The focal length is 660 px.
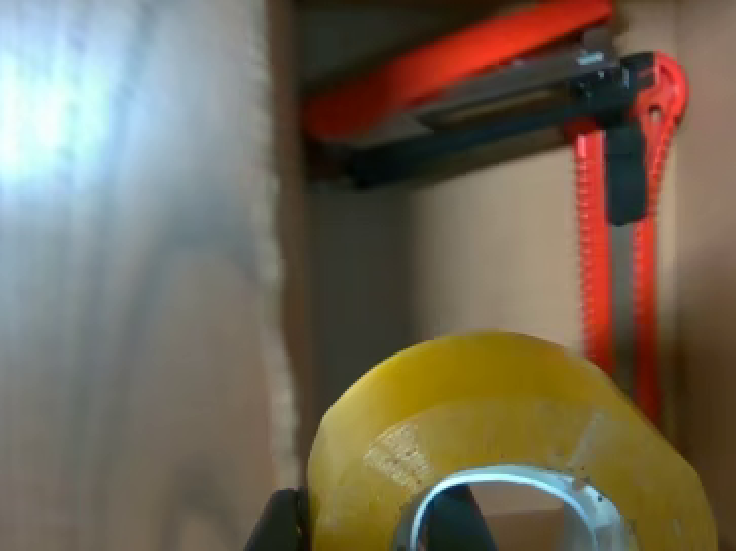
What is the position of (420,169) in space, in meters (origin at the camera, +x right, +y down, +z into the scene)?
(0.017, -0.035, 0.221)

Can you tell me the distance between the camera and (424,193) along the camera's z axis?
228 mm

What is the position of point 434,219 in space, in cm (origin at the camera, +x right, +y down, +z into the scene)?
(2.3, -1.9, 22.9)

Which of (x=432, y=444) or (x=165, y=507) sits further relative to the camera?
(x=165, y=507)

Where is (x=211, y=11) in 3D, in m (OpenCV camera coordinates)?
(-0.052, -0.088, 0.222)

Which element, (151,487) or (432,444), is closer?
(432,444)

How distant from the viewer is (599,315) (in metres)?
0.230

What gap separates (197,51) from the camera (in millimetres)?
223

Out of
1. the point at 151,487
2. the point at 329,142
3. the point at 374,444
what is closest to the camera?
the point at 374,444

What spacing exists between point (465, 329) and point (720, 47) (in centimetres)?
12.0

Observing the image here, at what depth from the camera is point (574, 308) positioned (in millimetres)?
233

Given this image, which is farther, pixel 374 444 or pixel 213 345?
pixel 213 345

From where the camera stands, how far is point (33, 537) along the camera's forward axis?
23.4 cm

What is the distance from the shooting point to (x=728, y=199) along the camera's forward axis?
205 millimetres

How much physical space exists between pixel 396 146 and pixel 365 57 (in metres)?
0.033

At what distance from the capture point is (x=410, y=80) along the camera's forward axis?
0.211 m

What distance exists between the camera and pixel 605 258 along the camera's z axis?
228 mm

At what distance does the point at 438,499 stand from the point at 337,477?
1.4 cm

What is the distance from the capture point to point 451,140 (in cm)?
21.7

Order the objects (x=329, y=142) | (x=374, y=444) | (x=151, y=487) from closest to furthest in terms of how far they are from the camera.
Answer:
1. (x=374, y=444)
2. (x=329, y=142)
3. (x=151, y=487)

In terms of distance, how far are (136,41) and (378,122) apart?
8.7cm

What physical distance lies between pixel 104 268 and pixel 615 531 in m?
0.191

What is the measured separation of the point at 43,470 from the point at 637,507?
0.216m
